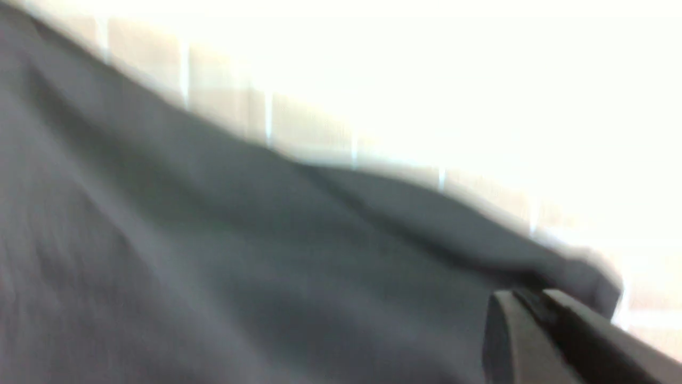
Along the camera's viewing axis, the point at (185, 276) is 0.26 m out.
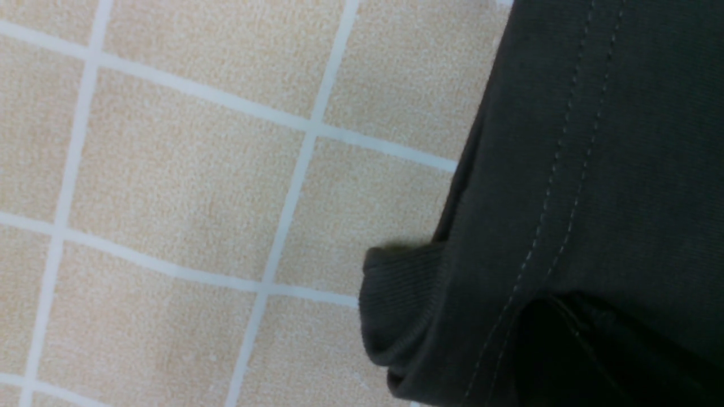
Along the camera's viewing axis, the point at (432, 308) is 0.11 m out.
